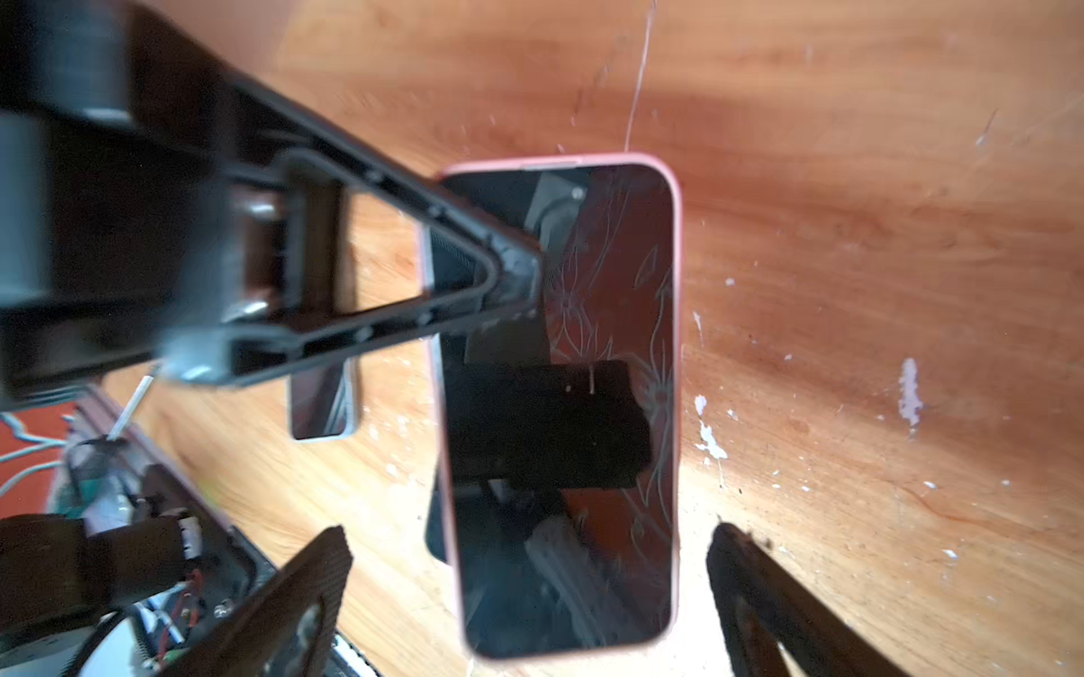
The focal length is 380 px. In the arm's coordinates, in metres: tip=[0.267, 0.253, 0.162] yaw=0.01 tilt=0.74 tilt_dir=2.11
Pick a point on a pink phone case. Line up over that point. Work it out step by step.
Pink phone case: pixel (607, 158)
Going straight down, the gripper lands at: (564, 511)
Gap right in the image ~ 0.022 m
Gap up in the image ~ 0.095 m
Image right, in the arm's axes = (cos(yaw), sin(yaw)) = (cos(0.01), sin(0.01)) = (1.000, 0.010)
Image up, in the arm's axes = (-sin(yaw), cos(yaw)) = (-0.010, 1.000)
Move = gap right * image right + gap up * image up = 0.022 * (1.000, 0.010) + 0.095 * (-0.010, 1.000) = (0.021, 0.095) m
Target = tip + move = (0.267, 0.253) + (0.021, 0.095) = (0.288, 0.348) m
Length of the move = sqrt(0.021**2 + 0.095**2) = 0.097 m
Lined up before moving (within 0.02 m)? 0.097 >= 0.02, so no
